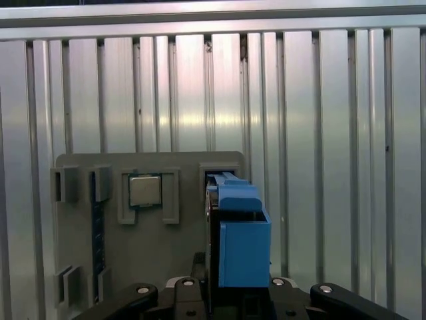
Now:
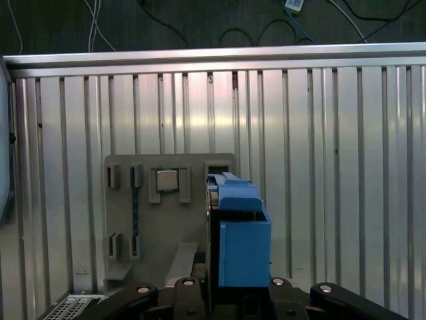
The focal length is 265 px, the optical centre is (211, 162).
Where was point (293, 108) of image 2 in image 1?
[328, 87]
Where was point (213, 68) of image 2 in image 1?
[212, 29]
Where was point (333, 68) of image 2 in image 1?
[385, 29]
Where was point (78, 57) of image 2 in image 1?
[16, 13]
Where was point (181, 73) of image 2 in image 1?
[166, 36]
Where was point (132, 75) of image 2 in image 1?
[95, 39]
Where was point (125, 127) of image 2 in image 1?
[86, 117]
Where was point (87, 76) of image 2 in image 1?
[31, 40]
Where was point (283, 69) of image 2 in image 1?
[312, 31]
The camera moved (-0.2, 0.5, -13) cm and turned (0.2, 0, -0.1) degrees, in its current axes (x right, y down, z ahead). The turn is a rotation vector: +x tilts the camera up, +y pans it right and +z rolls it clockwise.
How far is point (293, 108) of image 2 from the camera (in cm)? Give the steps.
Same point in image 1: (328, 87)
Lens distortion: small
With the camera's turn undone = (328, 87) rotated by (-0.2, 0, 0.1) degrees = (328, 88)
Parallax in x = 328 − 293 = 35 px
Pixels from centre = 328 − 211 = 117 px
Depth = (focal length × move right − pixels from centre × move ahead) / parallax = (265 × (-0.2) − 117 × (-13)) / 35 = (-53 − (-1521)) / 35 = 1468 / 35 = 41.9 cm
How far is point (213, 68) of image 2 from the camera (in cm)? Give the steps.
Same point in image 1: (212, 29)
Lens distortion: small
With the camera's turn undone = (212, 29) rotated by (-0.2, 0, 0.1) degrees = (212, 30)
Parallax in y = 30 − 68 = -38 px
Pixels from centre = 30 − 162 = -132 px
Depth = (focal length × move down − pixels from centre × move ahead) / parallax = (265 × 0.5 − (-132) × (-13)) / (-38) = (132.5 − 1716) / (-38) = -1583.5 / (-38) = 41.7 cm
